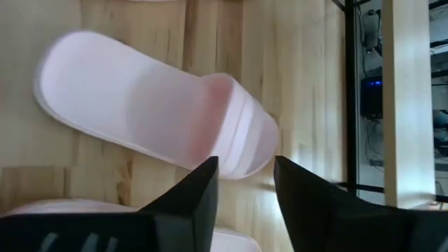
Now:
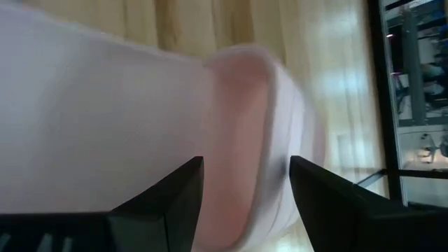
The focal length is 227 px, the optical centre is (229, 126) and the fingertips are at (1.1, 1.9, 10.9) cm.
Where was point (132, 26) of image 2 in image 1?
[170, 55]
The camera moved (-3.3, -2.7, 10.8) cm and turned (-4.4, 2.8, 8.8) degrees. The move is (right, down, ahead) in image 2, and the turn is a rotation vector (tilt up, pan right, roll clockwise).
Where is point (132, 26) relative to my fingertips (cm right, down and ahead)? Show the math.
In image 1: (170, 55)
Lens distortion: small, but the shift is too small to rely on once the turn is undone
Estimated depth ≈ 12.2 cm
Right of the camera = (x - centre x) · depth / focal length = (132 - 229) · 12.2 / 227 = -5.2 cm
Down from the camera = (y - centre y) · depth / focal length = (26 - 126) · 12.2 / 227 = -5.4 cm
Offset = (right, down, depth) - fingertips = (-5.2, -5.4, 12.2) - (1.1, 1.9, 10.9) = (-6.3, -7.3, 1.3) cm
Is that point where the fingertips would close? no
